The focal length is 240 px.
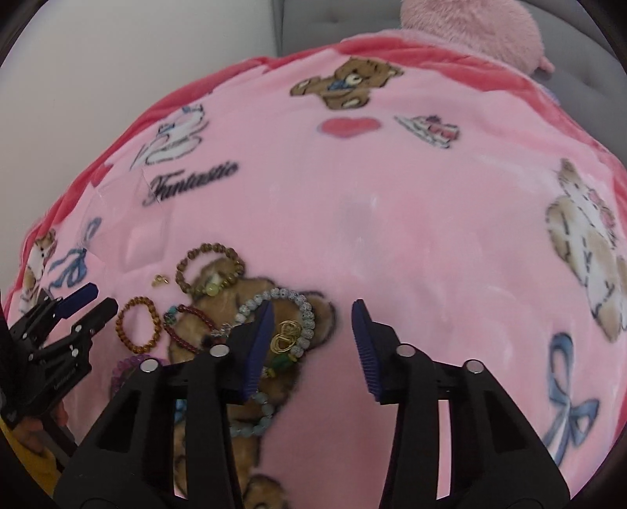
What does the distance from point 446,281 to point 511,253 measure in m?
0.071

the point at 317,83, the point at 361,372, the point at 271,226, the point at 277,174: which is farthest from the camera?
the point at 317,83

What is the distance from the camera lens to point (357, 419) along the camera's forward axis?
118 mm

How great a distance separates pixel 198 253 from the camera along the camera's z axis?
0.226 meters

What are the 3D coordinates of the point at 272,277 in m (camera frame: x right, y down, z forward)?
(-0.033, 0.024, 0.196)

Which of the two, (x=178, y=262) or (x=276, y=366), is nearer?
(x=276, y=366)

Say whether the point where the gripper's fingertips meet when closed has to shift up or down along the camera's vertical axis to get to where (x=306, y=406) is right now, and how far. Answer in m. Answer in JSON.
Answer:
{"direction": "down", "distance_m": 0.065}

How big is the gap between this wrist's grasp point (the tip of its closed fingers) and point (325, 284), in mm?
55

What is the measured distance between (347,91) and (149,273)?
40.4 cm

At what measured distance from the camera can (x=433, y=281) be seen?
6.38 inches

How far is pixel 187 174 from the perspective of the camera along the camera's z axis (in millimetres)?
298

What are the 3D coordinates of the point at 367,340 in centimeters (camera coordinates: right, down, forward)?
(2.2, 3.7, 9.0)

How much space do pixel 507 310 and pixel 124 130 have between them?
1002 mm

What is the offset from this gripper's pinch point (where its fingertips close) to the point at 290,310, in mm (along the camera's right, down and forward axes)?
(-17, 11, 47)

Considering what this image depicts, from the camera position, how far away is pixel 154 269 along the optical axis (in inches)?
8.91

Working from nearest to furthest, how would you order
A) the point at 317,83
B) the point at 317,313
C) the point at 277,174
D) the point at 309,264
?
the point at 317,313
the point at 309,264
the point at 277,174
the point at 317,83

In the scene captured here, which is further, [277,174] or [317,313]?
[277,174]

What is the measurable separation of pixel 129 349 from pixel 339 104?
44.2 centimetres

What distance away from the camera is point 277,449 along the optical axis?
4.46 inches

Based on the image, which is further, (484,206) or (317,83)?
(317,83)

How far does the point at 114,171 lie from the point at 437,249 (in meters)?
0.620

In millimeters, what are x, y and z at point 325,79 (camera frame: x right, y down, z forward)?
(28, -349, 414)

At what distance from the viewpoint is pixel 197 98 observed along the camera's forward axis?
546mm

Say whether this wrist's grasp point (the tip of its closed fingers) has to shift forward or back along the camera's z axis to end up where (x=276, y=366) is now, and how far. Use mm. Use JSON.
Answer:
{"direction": "forward", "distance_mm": 20}

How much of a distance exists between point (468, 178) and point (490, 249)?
9.1 centimetres

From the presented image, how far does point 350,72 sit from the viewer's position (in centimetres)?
39.7

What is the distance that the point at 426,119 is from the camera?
30.4 cm
